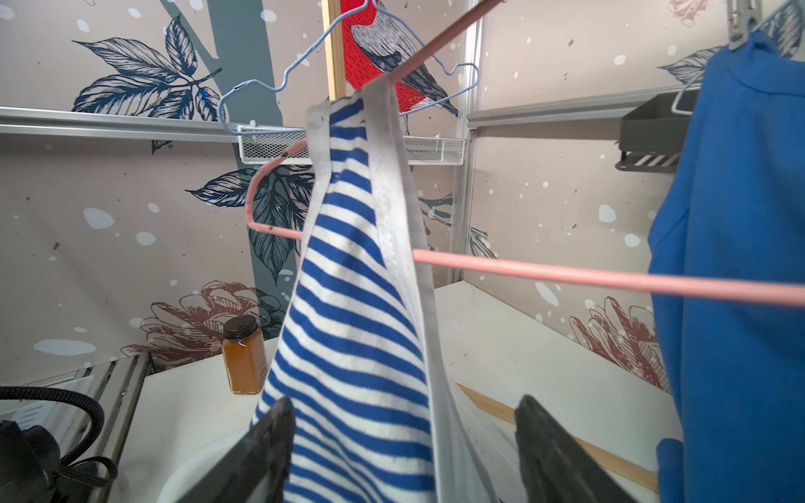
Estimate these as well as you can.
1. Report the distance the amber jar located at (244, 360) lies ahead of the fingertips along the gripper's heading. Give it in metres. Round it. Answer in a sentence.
Projected onto the approach axis, the distance from the fingertips to the amber jar located at (244, 360) comes to 0.24 m.
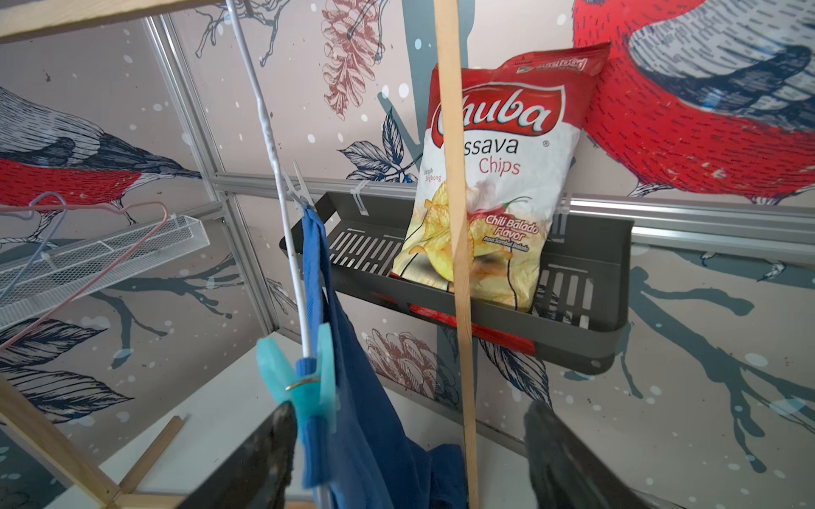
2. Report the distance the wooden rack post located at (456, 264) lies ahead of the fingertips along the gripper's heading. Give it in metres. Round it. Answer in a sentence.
Projected onto the approach axis, the distance from the fingertips to the wooden rack post located at (456, 264) comes to 0.12 m.
